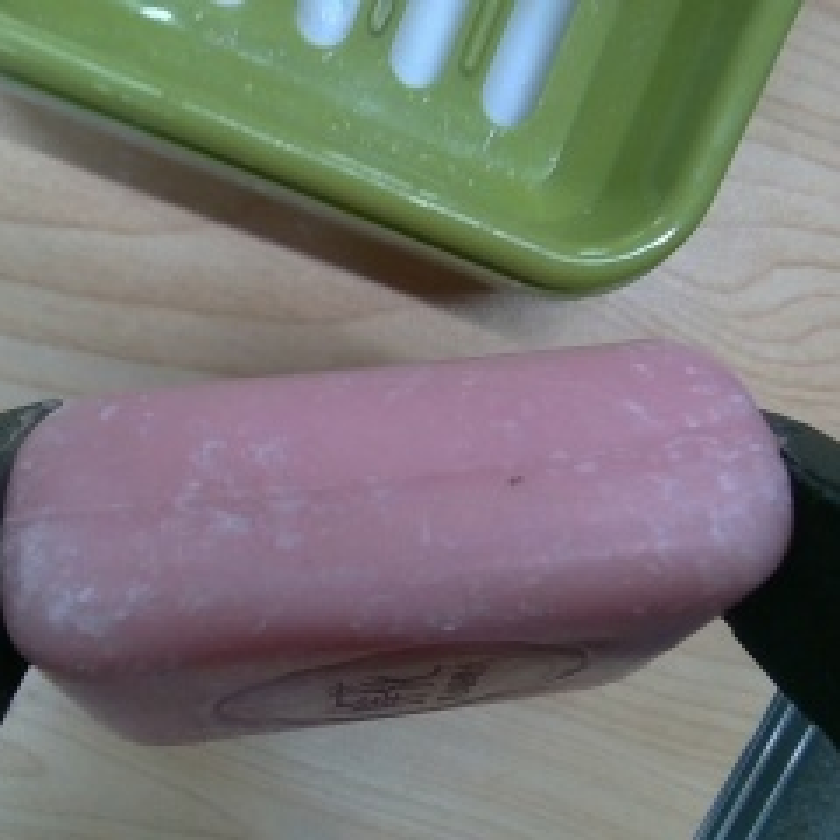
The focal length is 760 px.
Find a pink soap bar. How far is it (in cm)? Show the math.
Location: (390, 540)
Edge pixels: (5, 587), (786, 489)
Apparent size = √((786 − 5)² + (587 − 489)²) = 787 px
Physical size ≈ 7.2 cm
Distance = focal length × physical size ÷ apparent size = 760 × 7.2 ÷ 787 = 7.0 cm
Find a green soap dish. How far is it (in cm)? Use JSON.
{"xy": [509, 127], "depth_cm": 13.4}
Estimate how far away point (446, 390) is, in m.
0.07
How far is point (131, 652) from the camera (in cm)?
6.6
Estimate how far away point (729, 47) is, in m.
0.11
